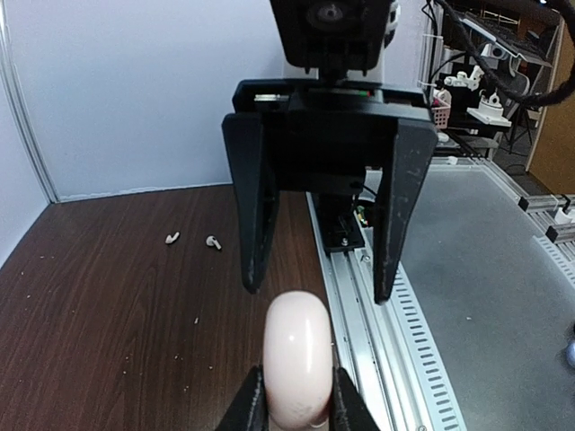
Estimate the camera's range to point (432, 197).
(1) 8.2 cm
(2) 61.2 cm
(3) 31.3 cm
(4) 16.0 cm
(2)
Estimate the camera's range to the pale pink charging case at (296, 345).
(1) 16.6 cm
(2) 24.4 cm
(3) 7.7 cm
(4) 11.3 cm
(3)
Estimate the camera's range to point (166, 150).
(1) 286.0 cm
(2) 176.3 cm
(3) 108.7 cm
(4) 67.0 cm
(4)
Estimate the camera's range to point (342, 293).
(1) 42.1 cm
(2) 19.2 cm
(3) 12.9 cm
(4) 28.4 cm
(1)
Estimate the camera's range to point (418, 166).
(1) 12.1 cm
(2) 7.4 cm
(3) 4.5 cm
(1)
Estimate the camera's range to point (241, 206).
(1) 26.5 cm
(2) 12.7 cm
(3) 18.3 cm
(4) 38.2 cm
(2)
